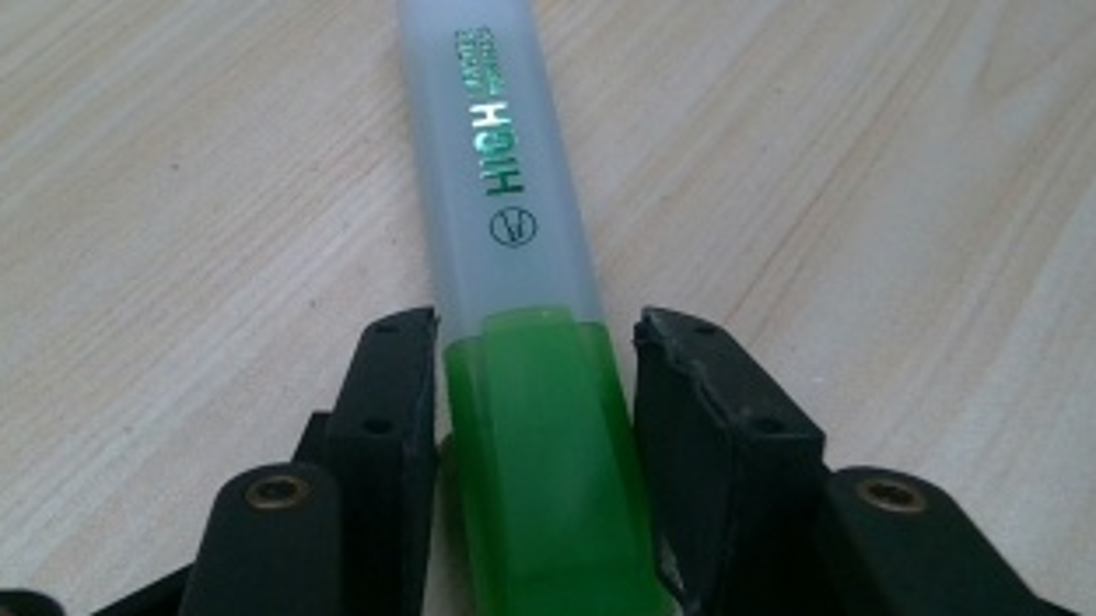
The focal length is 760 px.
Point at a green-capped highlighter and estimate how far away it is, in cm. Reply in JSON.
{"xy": [540, 432], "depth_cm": 8.9}
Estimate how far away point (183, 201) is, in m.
0.139
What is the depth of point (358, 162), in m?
0.142
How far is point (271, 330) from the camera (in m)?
0.126
